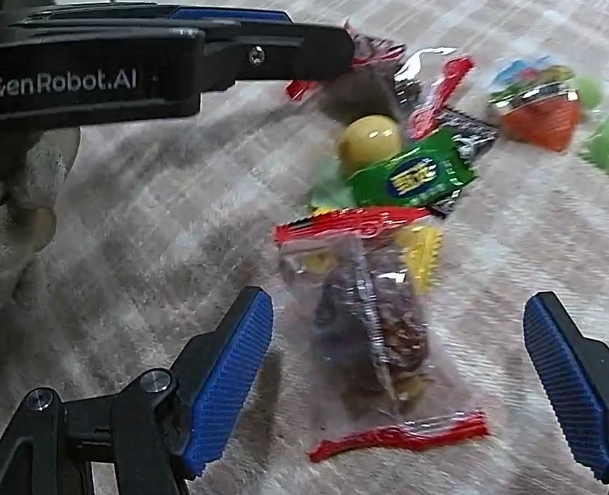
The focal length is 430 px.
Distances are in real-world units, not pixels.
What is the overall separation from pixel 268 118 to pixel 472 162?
0.320ft

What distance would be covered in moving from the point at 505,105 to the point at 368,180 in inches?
2.60

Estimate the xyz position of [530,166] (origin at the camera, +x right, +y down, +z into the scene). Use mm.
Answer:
(90, -31, 153)

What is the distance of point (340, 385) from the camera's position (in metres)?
0.135

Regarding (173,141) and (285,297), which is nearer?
(285,297)

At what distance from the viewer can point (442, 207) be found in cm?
15.4

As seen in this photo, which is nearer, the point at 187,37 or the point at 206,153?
the point at 187,37

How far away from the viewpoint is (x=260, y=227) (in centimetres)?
17.1

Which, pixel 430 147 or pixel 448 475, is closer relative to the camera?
pixel 448 475

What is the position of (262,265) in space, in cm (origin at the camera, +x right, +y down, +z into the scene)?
(-1.6, 0.7, 16.2)

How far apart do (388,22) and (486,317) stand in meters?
0.174

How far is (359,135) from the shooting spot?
0.531ft

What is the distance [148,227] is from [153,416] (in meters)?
0.126

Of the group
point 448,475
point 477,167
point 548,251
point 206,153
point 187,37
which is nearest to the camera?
point 187,37

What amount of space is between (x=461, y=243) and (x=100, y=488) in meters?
0.170

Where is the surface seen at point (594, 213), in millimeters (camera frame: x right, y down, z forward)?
(109, -10, 137)

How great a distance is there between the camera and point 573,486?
0.099 m

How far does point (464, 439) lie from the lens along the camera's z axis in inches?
4.60

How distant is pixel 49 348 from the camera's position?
0.172 meters

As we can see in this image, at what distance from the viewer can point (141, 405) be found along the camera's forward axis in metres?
0.077

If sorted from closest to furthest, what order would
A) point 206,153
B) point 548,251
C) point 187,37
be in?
point 187,37 < point 548,251 < point 206,153

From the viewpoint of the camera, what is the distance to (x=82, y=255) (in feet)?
0.625

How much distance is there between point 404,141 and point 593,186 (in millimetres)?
79
